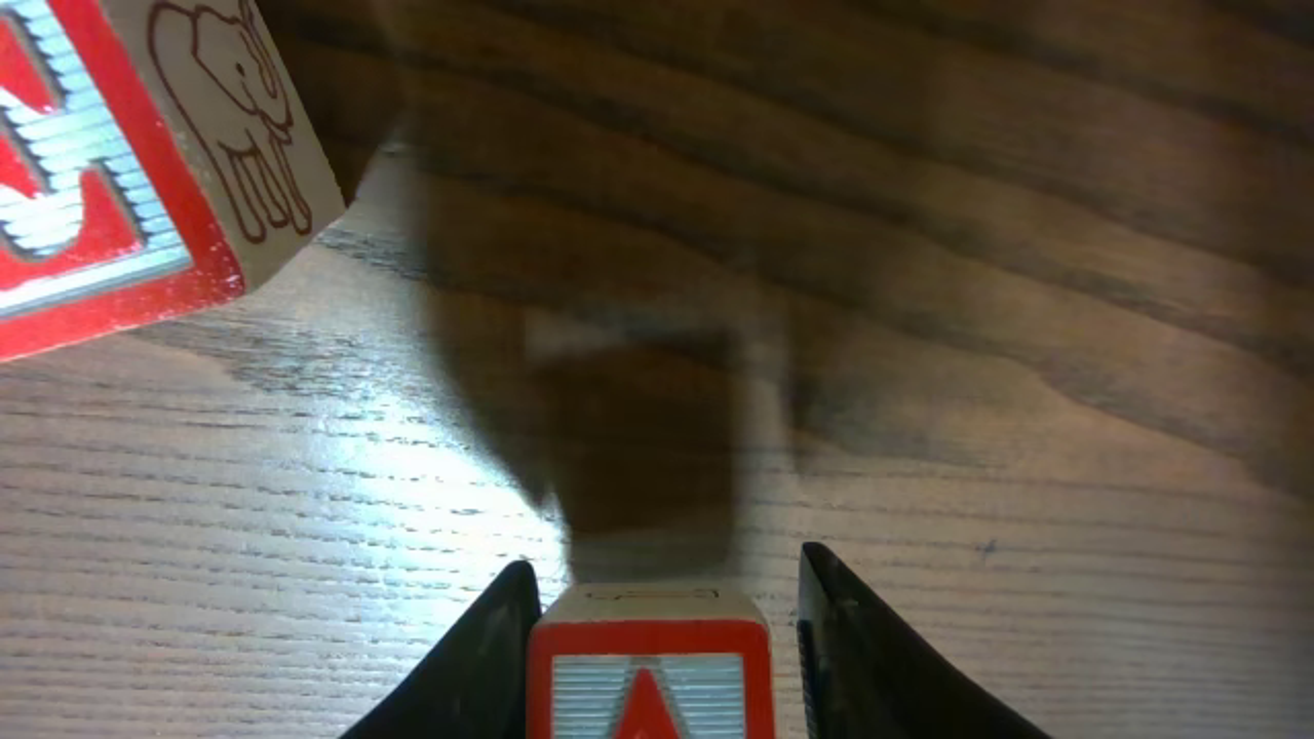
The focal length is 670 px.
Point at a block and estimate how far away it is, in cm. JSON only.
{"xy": [649, 653], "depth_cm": 7.6}
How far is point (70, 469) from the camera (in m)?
0.095
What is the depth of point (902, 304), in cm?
10.0
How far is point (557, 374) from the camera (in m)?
0.098
